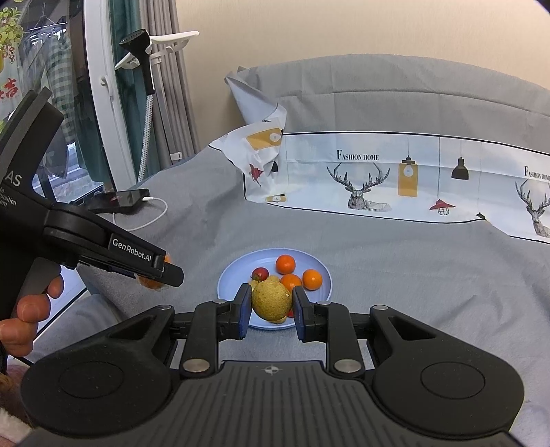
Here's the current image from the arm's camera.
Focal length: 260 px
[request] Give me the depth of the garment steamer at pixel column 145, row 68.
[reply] 702 mm
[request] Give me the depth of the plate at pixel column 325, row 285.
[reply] 432 mm
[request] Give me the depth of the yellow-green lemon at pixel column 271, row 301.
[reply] 129 mm
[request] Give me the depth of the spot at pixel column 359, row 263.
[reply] 487 mm
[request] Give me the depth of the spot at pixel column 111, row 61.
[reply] 787 mm
